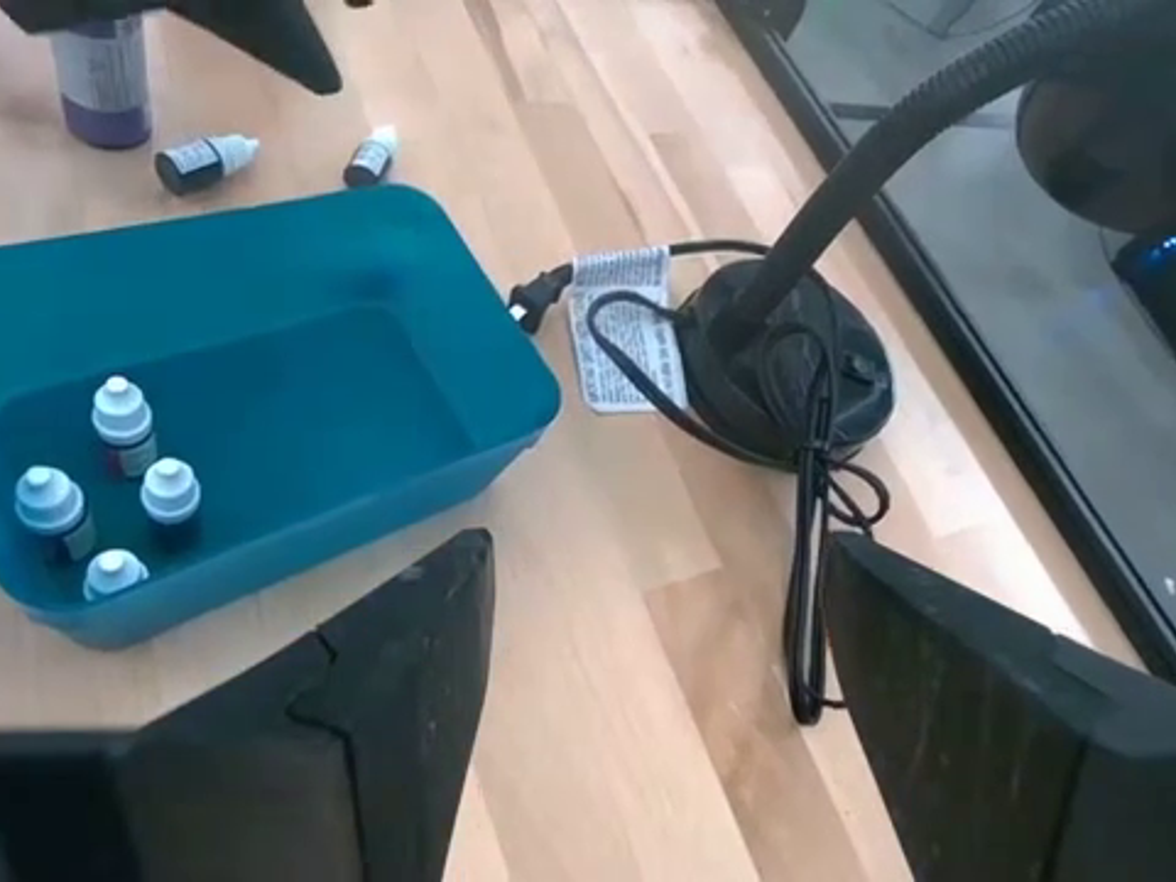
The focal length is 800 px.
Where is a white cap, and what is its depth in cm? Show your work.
Location: (170, 488)
Endpoints: (170, 459), (170, 523)
Apparent size = 523 - 459 = 64 px
True size: about 2.3 cm
Depth = focal length * true size / apparent size = 800 * 2.3 / 64 = 28.7 cm
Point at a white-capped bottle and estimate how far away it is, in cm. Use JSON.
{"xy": [50, 501], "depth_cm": 25.1}
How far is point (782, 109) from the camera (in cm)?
61.4
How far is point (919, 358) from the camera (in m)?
0.52
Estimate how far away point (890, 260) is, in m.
0.56
